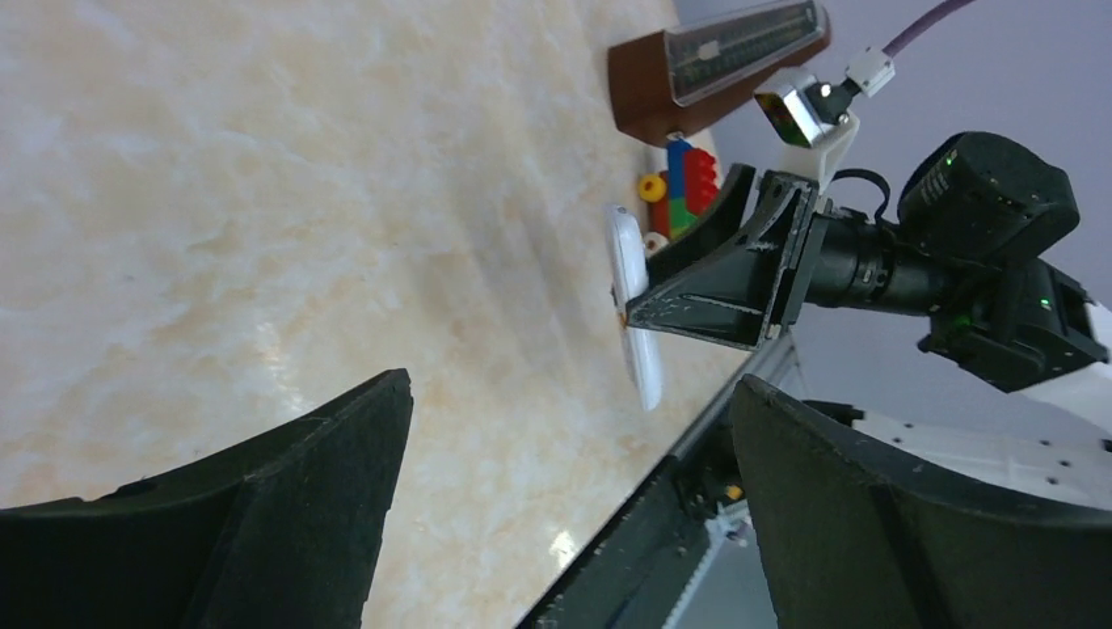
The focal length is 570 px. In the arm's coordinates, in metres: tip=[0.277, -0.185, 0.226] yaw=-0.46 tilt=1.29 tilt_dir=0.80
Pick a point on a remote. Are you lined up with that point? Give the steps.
Remote: pixel (630, 253)
Going straight down, the gripper lands at: (264, 431)
Error right in the picture ~ 0.136 m
Error up in the picture ~ 0.102 m
Picture right, in the arm's axes = (cos(yaw), sin(yaw)) = (cos(-0.46), sin(-0.46)) = (0.896, -0.444)
Picture up, in the arm's axes = (-sin(yaw), cos(yaw)) = (0.444, 0.896)
Move = error right * picture right + error up * picture up = 0.136 * (0.896, -0.444) + 0.102 * (0.444, 0.896) = (0.167, 0.031) m
Target = tip + move = (0.277, -0.185) + (0.167, 0.031) = (0.444, -0.154) m
Distance to move = sqrt(0.167**2 + 0.031**2) = 0.170 m
Lined up (within 0.02 m)? 0.170 >= 0.02, so no
